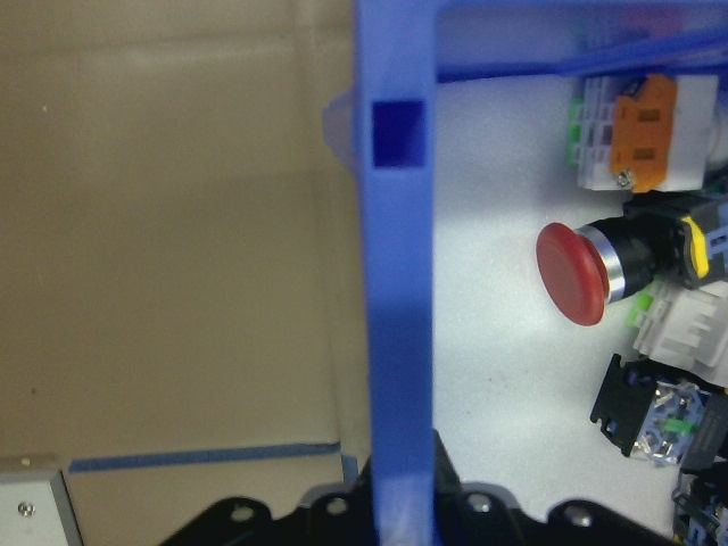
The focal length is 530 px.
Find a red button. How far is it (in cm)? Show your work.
Location: (572, 270)
Opposite edges: (550, 224), (595, 322)
Span in the image = sqrt((595 - 550)**2 + (322 - 224)**2) = 108 px
Actual span ~ 5.4 cm
Depth = focal length * actual span / span in the image = 530 * 5.4 / 108 = 26.5 cm
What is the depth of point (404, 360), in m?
0.097
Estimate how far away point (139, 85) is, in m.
0.281
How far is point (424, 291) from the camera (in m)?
0.094
